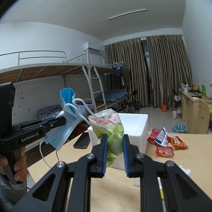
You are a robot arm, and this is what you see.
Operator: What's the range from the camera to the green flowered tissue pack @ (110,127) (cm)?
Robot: 11.4 centimetres
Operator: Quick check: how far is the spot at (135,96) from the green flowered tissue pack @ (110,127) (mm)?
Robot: 3453 millimetres
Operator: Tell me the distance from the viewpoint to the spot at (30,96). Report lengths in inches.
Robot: 70.7 inches
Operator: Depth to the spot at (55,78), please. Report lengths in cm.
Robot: 234.2 centimetres
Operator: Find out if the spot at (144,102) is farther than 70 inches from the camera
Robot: yes
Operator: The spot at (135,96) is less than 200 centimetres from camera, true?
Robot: no
